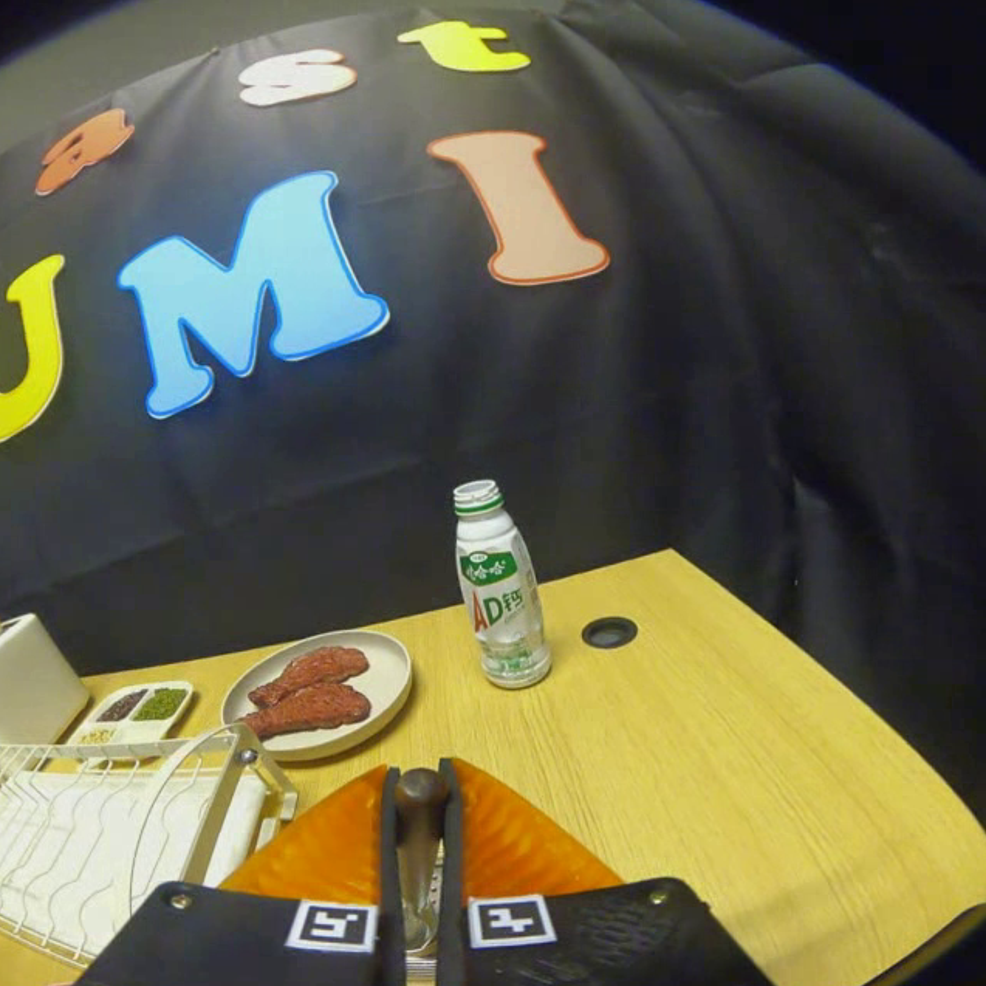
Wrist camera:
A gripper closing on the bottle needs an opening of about 5.5 centimeters.
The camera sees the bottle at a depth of 35.4 centimeters.
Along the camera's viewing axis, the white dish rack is 30.9 centimeters out.
